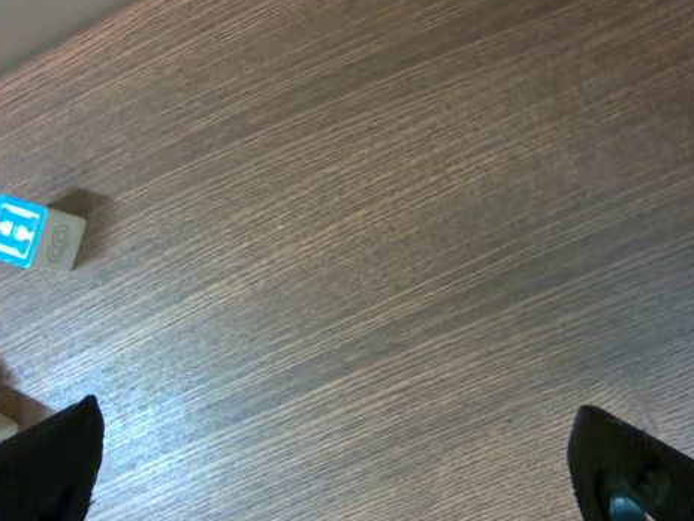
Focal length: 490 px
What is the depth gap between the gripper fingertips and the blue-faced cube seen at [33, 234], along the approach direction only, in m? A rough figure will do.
0.14 meters forward.
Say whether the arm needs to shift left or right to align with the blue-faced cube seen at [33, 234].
Left, that's it.
